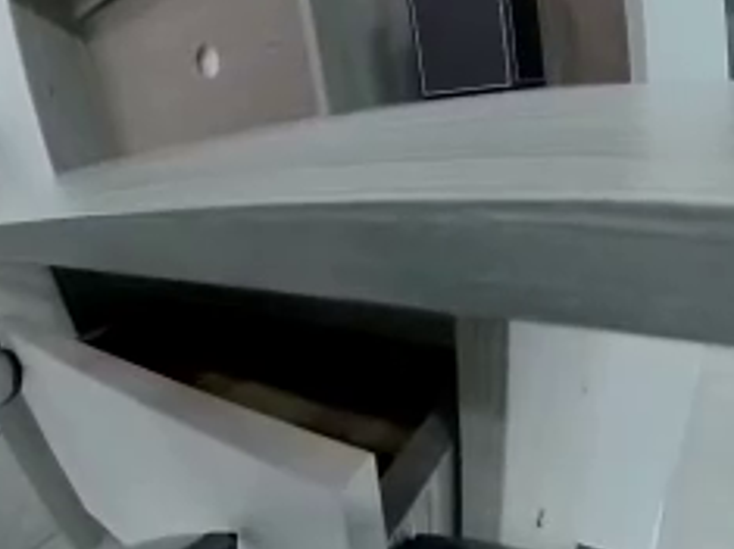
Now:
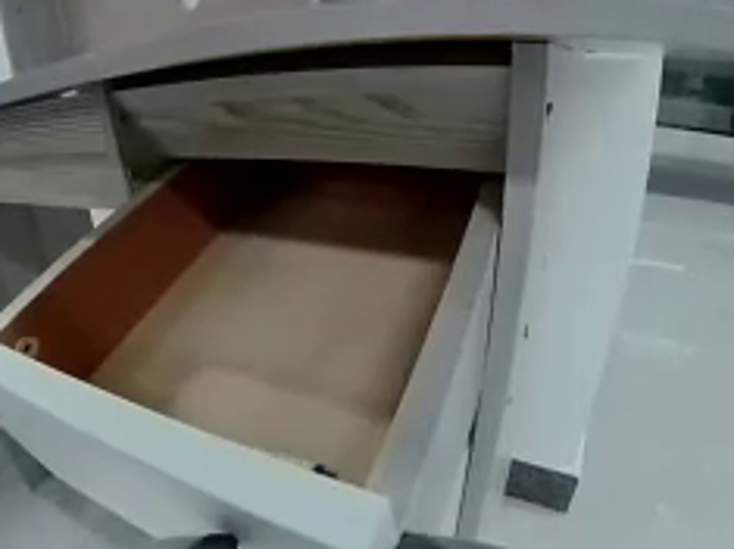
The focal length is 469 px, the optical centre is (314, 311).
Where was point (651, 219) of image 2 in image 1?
hidden
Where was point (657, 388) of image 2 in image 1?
out of view
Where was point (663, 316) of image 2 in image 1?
out of view
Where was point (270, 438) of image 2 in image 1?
out of view
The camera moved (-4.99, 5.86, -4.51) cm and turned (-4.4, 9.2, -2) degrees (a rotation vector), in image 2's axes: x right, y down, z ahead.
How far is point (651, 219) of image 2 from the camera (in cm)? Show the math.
Same point in image 1: hidden, so can't triangulate
Depth by eye ≈ 181.5 cm
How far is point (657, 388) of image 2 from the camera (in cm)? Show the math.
Same point in image 1: out of view, so can't triangulate
Depth by eye ≈ 94.1 cm
